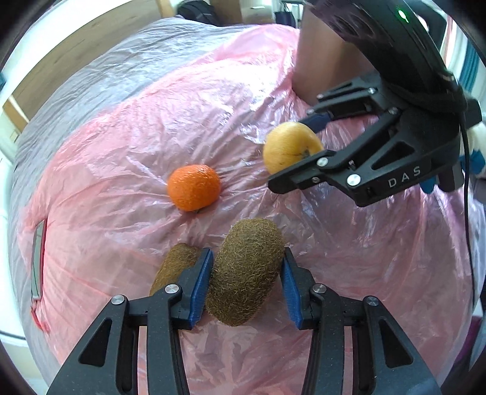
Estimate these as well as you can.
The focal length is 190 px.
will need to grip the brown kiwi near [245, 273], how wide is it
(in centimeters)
3.8
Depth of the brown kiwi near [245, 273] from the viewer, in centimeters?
9.4
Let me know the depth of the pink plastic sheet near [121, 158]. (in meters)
0.186
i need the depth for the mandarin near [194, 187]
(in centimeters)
14.9
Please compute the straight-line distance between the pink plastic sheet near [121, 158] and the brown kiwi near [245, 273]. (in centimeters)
19.8
